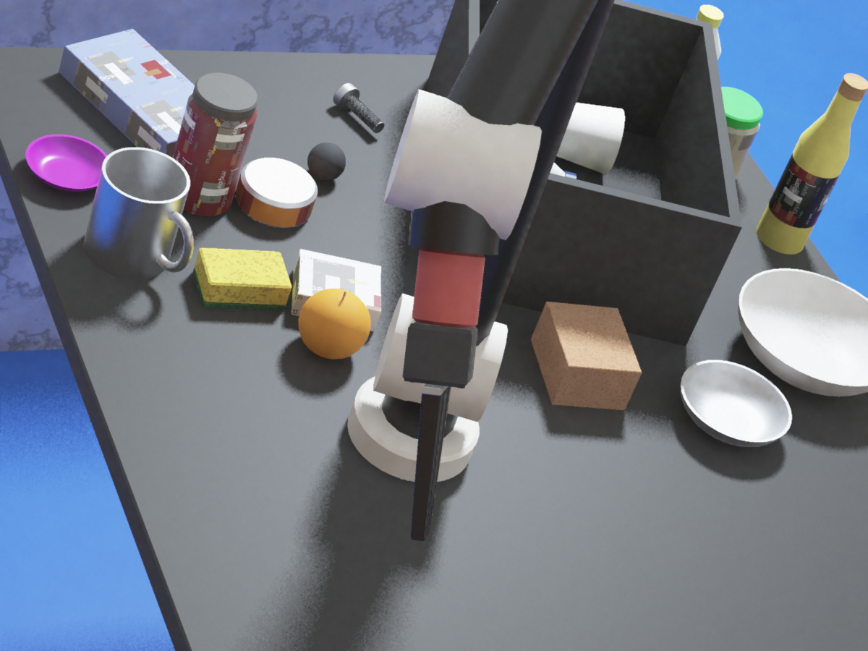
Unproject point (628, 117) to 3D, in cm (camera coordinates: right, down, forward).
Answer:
(23.7, -25.2, 277.9)

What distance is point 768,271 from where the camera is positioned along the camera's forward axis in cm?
256.1

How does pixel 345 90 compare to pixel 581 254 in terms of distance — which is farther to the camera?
pixel 345 90

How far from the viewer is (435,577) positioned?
2.123 m

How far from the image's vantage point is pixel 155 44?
3.051 metres

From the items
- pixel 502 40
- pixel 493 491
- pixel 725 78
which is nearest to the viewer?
pixel 502 40

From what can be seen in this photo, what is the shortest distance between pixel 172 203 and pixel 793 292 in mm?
741

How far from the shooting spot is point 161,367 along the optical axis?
2.234m

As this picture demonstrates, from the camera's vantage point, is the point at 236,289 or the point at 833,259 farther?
the point at 833,259

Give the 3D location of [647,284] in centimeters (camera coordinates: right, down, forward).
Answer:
(22.8, -4.4, 244.9)

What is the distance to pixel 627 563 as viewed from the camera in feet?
7.260

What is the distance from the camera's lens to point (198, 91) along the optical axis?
2350 millimetres

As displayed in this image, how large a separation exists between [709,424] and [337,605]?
49.9cm

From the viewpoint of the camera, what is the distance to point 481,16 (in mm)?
2691

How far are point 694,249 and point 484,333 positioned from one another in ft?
1.196

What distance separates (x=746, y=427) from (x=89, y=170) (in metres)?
0.747

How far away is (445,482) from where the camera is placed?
7.303 ft
